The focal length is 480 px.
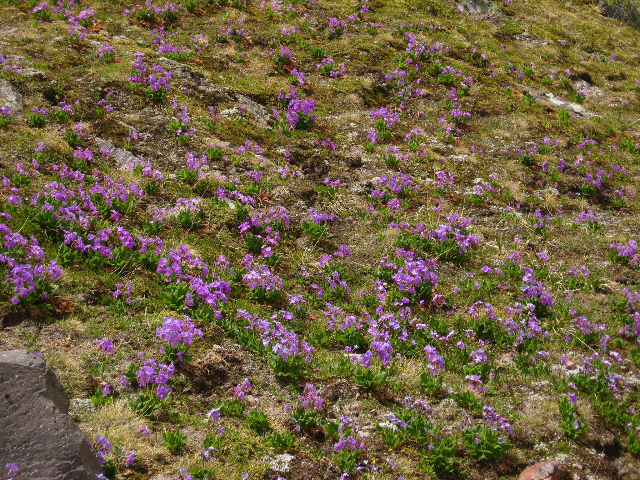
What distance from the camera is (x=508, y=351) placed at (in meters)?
6.27

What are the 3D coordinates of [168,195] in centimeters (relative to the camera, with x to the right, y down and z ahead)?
(-233, -68, 741)

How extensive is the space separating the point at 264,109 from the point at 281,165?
6.83 feet

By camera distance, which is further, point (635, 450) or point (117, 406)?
point (635, 450)

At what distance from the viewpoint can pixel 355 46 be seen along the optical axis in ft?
43.0

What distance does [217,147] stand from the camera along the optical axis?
8641mm

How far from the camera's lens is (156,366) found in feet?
15.1

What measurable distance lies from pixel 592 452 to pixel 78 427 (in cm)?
483

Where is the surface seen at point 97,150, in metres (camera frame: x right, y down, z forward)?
(-3.56, -1.44, 7.69)

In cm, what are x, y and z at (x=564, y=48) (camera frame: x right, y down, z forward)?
(858, -671, 1683)

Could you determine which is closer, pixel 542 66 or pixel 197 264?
pixel 197 264

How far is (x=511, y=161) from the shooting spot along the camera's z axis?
10.3 metres

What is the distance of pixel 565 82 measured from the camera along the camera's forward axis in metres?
14.3

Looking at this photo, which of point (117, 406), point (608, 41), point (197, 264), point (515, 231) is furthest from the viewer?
point (608, 41)

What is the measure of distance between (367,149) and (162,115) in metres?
4.02

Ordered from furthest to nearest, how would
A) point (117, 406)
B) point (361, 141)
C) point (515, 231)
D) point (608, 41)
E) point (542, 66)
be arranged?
point (608, 41)
point (542, 66)
point (361, 141)
point (515, 231)
point (117, 406)

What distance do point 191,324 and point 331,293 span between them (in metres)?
2.21

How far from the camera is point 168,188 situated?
7.55 meters

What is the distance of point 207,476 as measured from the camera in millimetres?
3824

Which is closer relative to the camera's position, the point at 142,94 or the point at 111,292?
the point at 111,292

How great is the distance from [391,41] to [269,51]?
385 cm

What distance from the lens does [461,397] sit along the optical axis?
529 centimetres

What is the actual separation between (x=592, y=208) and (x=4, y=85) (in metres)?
11.0
